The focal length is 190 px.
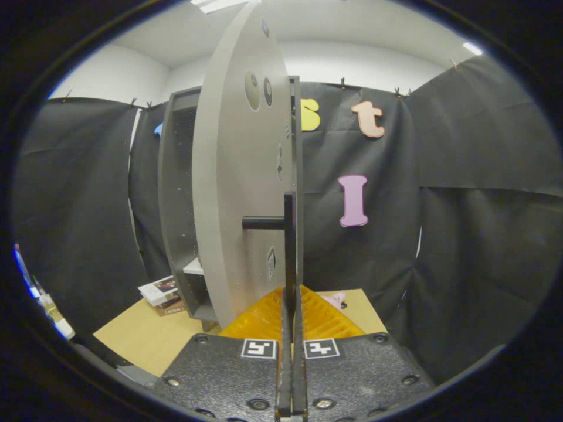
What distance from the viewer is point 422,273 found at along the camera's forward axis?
83.9 cm

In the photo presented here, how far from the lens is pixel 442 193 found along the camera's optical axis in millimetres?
713

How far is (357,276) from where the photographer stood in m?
1.042

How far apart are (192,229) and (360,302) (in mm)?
871

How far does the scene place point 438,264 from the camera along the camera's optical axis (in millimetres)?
721

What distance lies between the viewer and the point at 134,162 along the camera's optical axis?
36.06 inches

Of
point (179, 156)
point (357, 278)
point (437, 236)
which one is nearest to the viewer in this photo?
point (179, 156)

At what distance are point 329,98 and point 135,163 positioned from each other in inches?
52.39

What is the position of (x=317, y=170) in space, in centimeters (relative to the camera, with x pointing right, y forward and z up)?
(19.8, 101.0, 25.5)

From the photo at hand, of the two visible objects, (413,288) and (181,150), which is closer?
(181,150)

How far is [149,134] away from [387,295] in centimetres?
201.7

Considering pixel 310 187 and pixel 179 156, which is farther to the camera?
pixel 310 187

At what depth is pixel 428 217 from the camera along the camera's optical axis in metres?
0.837

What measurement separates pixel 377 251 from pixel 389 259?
110 mm

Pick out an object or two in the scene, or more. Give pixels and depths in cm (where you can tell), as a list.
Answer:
- grey shoe cabinet (176,187): 53.2 cm
- light wooden tabletop (141,343)
- grey cabinet door (236,193)
- short black standoff (263,223)

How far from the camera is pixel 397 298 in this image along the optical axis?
96.8 centimetres

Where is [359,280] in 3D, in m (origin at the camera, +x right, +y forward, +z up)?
(0.485, 1.041, -0.502)

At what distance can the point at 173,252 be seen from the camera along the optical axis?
1.647ft
